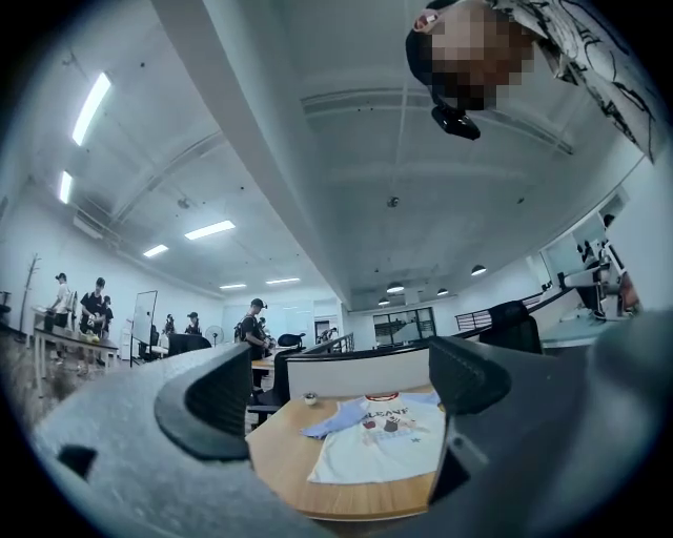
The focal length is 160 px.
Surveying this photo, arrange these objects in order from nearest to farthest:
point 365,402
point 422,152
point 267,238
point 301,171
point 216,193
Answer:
point 365,402 < point 301,171 < point 422,152 < point 216,193 < point 267,238

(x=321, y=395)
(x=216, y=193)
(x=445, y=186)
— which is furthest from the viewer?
(x=445, y=186)

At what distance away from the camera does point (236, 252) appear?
4340mm

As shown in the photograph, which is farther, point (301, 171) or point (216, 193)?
point (216, 193)

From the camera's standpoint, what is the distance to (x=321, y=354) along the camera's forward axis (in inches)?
41.29

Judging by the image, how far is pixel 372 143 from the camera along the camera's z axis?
204.5 centimetres

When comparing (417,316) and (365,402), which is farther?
(417,316)

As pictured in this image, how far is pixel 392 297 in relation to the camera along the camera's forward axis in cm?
667.1

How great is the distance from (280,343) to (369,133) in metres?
2.909

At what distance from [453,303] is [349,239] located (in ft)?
18.615

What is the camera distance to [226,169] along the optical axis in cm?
210.4

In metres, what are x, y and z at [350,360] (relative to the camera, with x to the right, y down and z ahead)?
(0.052, 0.615, 0.925)

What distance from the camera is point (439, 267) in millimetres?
6118

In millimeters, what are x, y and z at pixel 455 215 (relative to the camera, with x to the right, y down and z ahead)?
(2986, -1307, 3575)

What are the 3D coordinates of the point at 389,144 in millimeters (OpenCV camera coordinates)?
(727, -1880, 2059)

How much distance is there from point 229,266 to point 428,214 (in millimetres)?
6482

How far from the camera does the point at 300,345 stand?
1.514m

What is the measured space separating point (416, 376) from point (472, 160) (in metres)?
3.600

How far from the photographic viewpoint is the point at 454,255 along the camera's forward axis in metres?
5.467

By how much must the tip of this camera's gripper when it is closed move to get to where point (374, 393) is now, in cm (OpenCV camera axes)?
(19.5, 75.6, 71.8)

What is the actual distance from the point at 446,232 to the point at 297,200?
4.581 metres

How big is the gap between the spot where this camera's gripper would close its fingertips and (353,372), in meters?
1.010

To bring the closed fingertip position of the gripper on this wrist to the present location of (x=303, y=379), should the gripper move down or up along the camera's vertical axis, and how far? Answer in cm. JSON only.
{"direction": "down", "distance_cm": 70.7}

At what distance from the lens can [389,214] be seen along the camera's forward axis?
3518mm

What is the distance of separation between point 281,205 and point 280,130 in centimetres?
57.9

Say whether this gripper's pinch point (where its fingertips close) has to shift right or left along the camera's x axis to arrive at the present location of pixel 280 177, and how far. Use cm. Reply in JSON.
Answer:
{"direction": "left", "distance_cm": 43.6}

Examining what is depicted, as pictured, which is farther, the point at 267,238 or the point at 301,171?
the point at 267,238
